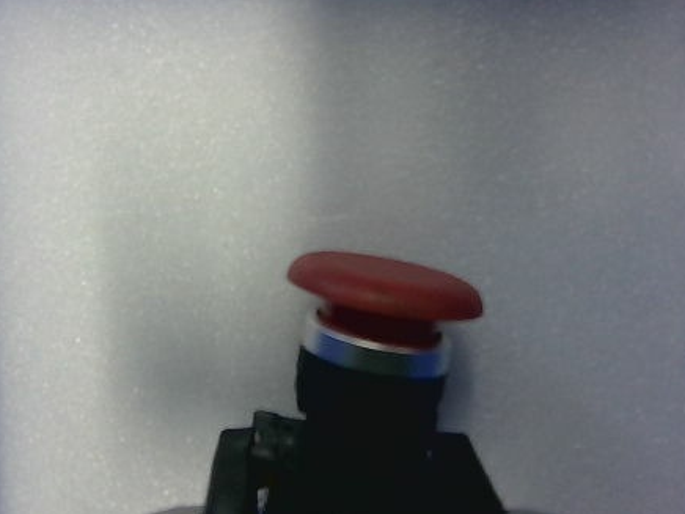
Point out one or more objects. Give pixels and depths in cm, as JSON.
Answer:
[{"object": "white foam", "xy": [263, 146], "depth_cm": 16.4}, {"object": "red button", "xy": [384, 288], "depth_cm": 13.8}]

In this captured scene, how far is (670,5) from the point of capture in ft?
0.529

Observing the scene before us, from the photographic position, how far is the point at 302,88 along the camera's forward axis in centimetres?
16.2

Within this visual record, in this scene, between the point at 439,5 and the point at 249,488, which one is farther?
the point at 439,5

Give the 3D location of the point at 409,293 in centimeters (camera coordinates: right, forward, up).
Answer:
(1.2, 13.8, -0.7)

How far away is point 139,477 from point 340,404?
0.199 ft

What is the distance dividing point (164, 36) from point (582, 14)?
0.306 feet

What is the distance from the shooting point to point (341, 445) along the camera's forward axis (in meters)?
0.140

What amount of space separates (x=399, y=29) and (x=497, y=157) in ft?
0.118

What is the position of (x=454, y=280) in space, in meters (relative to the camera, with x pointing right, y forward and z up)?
(0.023, 0.149, -0.005)

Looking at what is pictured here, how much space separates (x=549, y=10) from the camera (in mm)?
161

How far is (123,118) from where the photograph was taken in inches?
6.40

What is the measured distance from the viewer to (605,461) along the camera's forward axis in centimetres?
17.2

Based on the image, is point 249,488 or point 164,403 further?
point 164,403

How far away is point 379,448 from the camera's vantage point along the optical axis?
14.0 centimetres

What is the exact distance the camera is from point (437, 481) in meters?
0.136

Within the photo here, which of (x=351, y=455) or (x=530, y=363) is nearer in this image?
(x=351, y=455)
